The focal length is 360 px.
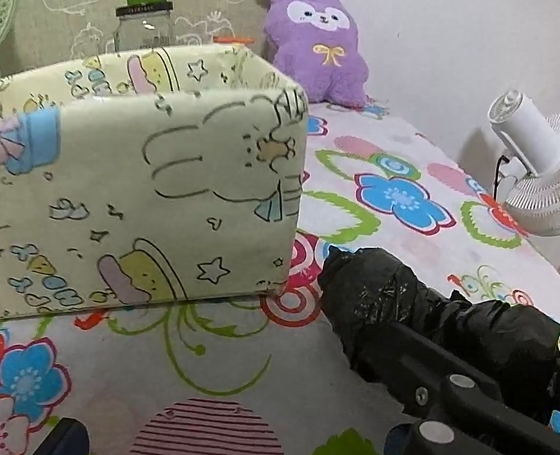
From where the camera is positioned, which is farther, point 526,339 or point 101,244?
point 101,244

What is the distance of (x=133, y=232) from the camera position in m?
0.128

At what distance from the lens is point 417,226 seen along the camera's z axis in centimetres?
24.5

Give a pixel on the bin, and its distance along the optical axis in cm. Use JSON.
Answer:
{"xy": [90, 202], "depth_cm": 11.6}

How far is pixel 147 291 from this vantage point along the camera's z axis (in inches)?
5.82

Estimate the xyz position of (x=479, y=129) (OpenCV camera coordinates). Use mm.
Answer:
(447, -246, 716)

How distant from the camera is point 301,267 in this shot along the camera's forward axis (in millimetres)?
193

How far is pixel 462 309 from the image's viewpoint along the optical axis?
11.9 cm

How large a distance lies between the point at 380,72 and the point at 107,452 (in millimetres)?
686

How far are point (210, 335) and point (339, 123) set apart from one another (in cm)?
33.2

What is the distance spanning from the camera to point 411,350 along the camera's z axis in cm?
10.1

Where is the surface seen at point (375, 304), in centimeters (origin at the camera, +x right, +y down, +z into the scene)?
(3.6, 2.7, 13.1)

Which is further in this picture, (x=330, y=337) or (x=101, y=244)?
(x=330, y=337)

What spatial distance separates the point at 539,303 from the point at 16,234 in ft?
0.961

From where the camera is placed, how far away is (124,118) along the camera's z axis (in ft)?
0.339

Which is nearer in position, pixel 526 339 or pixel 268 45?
pixel 526 339

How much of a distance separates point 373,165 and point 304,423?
0.821 ft

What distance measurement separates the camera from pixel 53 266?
12.7cm
